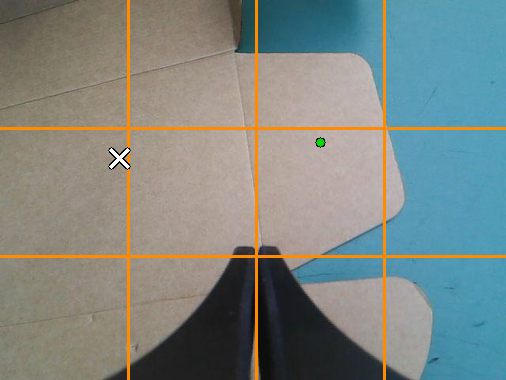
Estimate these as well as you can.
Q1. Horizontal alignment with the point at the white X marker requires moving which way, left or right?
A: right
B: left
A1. B

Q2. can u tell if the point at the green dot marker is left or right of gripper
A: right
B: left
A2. A

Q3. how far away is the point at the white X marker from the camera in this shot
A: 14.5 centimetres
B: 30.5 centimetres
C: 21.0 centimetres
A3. B

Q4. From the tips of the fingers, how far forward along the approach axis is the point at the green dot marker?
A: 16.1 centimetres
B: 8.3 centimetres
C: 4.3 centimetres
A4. A

